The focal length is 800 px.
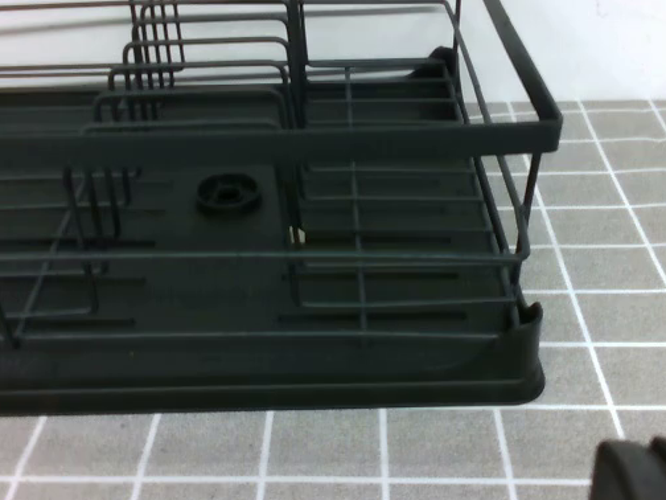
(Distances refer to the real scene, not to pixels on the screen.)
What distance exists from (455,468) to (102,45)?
0.39m

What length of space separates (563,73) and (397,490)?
338mm

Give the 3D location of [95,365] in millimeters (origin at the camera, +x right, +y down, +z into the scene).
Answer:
(-98, 48, 332)

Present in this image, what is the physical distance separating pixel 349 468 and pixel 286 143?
122mm

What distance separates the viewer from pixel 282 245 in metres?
0.40

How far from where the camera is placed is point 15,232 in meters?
0.41

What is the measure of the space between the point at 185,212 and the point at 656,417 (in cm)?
24.5

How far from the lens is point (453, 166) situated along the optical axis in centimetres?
45.6

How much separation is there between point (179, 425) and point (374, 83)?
292mm

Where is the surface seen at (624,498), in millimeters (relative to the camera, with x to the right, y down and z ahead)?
(36, 31, 100)

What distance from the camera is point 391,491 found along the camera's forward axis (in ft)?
0.95

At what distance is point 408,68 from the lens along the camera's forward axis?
21.15 inches

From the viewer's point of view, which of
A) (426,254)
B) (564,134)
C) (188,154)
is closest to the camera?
(188,154)

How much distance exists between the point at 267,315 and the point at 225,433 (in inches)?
2.40

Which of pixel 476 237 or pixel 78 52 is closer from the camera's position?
pixel 476 237

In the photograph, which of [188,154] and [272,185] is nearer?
[188,154]

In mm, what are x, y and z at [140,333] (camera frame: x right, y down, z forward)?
(-80, 35, 333)

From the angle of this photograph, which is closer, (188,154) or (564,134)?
(188,154)

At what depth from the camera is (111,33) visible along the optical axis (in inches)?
21.67

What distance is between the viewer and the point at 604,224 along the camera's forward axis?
419mm

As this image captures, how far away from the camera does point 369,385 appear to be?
32.5 centimetres

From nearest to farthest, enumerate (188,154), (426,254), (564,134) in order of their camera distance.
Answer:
(188,154) → (426,254) → (564,134)

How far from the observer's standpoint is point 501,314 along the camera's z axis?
0.35 m
